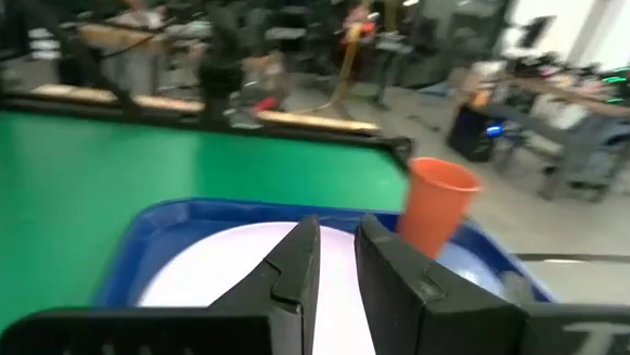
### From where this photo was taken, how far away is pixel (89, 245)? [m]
0.35 m.

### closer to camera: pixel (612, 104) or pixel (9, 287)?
Pixel (9, 287).

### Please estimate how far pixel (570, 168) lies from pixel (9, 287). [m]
3.29 m.

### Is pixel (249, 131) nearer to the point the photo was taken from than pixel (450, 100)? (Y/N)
Y.

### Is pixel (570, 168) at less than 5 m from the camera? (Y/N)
Y.

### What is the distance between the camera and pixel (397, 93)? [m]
4.78 m.

